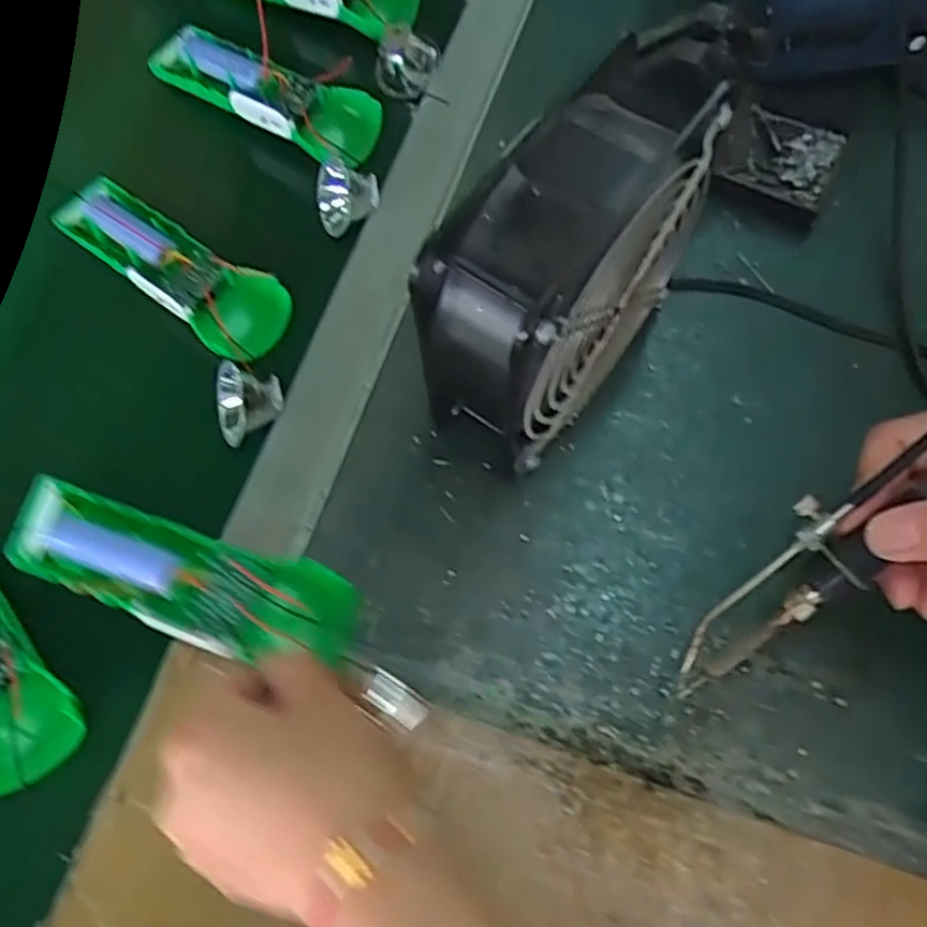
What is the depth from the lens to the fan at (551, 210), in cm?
34.6
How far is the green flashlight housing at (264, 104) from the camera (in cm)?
45.2
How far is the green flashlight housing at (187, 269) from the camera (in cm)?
42.6
